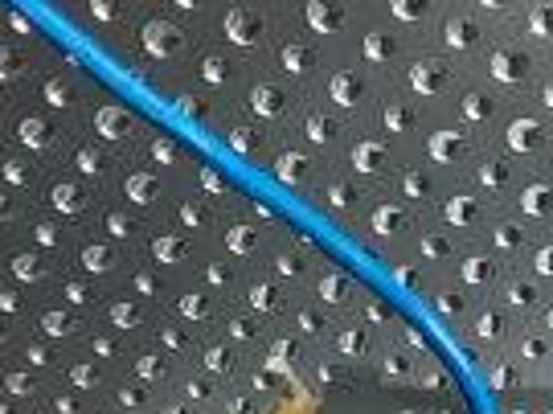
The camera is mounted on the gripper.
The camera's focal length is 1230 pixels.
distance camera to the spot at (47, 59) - 315 millimetres.
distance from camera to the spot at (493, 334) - 341 millimetres.
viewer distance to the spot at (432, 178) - 314 millimetres.
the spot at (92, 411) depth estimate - 383 millimetres.
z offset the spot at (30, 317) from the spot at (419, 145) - 57 millimetres.
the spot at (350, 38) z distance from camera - 295 millimetres.
